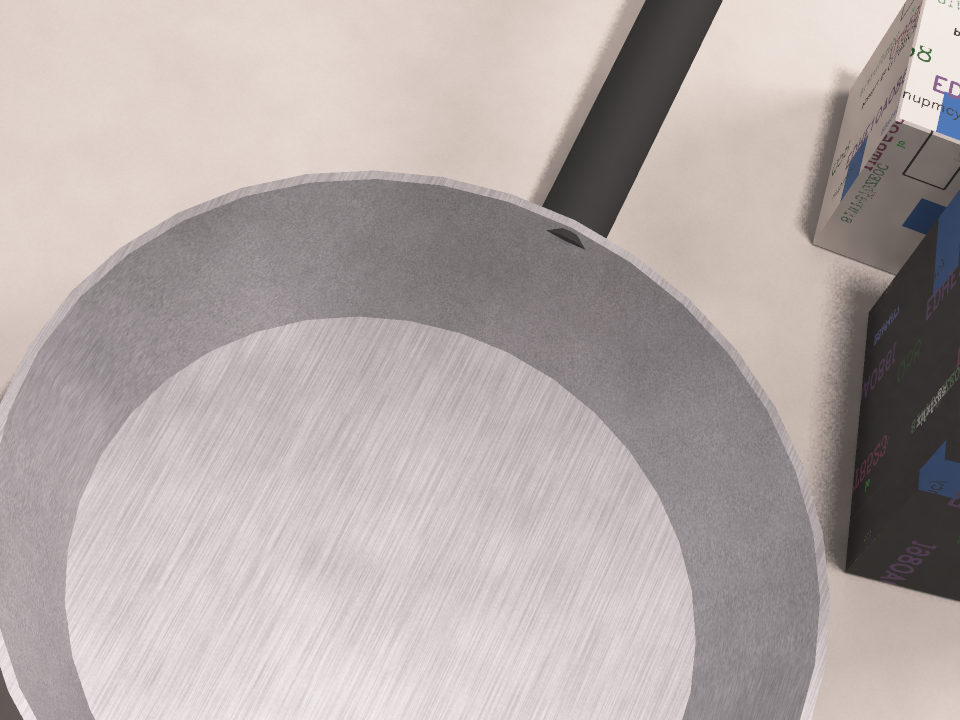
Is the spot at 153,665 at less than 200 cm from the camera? Yes.
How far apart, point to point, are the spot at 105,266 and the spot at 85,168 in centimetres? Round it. 8 cm.
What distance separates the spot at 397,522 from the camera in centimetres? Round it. 75 cm.
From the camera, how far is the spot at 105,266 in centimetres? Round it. 72 cm.
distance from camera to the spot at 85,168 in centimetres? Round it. 78 cm.
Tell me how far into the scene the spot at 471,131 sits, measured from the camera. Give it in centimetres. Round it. 82 cm.
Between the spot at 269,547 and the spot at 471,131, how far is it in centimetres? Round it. 17 cm.
